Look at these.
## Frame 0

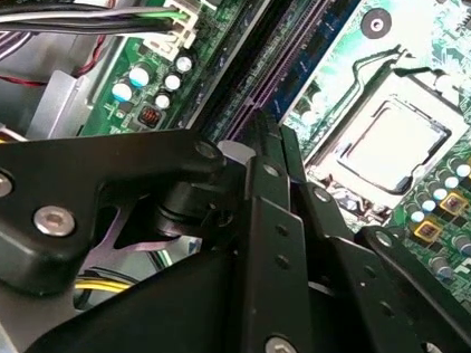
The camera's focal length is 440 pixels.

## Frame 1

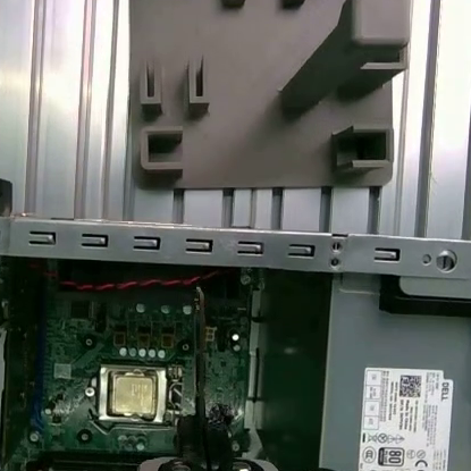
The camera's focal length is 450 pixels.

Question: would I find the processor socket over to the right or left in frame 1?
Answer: left

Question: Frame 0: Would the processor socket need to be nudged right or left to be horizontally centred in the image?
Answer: left

